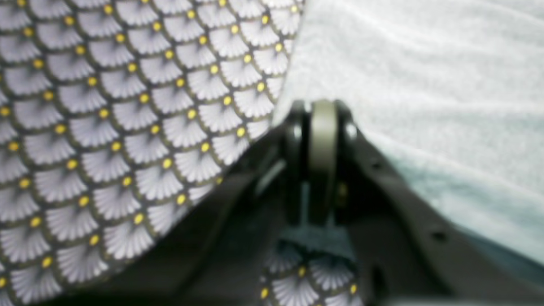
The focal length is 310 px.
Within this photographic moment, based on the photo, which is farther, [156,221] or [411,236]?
[156,221]

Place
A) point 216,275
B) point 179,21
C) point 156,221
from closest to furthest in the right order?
point 216,275, point 156,221, point 179,21

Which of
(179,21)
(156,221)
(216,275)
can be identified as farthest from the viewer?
(179,21)

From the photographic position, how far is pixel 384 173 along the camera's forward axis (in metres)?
0.081

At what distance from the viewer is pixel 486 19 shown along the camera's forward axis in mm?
261

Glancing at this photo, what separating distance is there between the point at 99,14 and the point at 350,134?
24.8 centimetres

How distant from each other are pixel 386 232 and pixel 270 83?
0.192m

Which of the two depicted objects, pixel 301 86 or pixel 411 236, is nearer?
pixel 411 236

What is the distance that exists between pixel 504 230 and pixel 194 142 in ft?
0.782

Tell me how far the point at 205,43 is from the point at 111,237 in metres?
0.155

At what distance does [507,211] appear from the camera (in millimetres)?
210

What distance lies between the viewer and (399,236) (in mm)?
66

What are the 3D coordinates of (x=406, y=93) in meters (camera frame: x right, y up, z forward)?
(0.112, 0.050, 0.242)

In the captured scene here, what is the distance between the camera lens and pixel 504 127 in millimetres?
234

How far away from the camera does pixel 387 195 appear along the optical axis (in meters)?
0.072

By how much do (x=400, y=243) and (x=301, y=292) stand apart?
0.537 ft

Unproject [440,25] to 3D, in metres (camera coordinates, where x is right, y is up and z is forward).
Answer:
(0.155, 0.117, 0.259)

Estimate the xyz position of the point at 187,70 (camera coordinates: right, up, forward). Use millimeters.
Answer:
(-64, 64, 246)

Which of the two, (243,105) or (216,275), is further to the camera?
(243,105)

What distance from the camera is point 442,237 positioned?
6.0cm

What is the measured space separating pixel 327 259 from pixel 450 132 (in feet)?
0.464

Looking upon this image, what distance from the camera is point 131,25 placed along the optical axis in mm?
255

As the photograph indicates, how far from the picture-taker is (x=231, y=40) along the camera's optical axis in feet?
0.832
